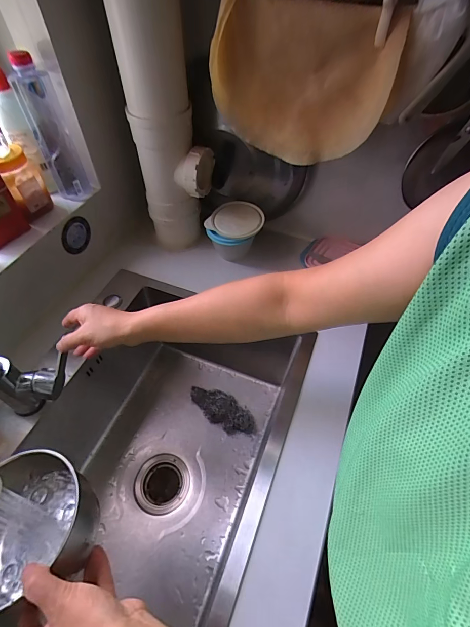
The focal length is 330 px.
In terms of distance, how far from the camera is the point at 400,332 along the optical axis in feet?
0.874

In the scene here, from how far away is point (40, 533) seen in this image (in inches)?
14.48

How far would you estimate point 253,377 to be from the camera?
0.807 m

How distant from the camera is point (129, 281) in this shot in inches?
28.63

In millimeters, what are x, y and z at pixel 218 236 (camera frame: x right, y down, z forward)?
(-36, -161, 692)

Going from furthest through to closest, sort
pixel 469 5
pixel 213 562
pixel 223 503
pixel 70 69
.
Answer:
pixel 223 503, pixel 213 562, pixel 70 69, pixel 469 5

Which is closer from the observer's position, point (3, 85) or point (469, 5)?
point (469, 5)

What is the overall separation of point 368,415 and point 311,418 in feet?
0.720

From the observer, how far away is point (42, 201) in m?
0.614

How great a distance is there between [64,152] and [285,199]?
450mm

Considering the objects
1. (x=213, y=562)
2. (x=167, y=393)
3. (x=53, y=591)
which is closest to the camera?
(x=53, y=591)

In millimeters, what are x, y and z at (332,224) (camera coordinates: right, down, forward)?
(249, -227, 843)

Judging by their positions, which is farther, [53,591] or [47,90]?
[47,90]

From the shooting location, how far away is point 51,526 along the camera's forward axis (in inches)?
14.69

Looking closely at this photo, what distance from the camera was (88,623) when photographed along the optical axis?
0.259 meters

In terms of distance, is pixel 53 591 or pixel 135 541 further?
pixel 135 541

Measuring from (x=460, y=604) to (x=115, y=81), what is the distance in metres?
0.737

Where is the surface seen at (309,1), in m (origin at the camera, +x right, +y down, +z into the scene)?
(0.087, -0.364, 0.384)

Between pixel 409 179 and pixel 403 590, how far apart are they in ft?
1.732

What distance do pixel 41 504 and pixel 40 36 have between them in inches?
25.90

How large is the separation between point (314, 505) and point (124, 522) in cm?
37.8

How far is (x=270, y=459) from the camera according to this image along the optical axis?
1.647 feet

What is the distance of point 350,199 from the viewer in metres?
0.781
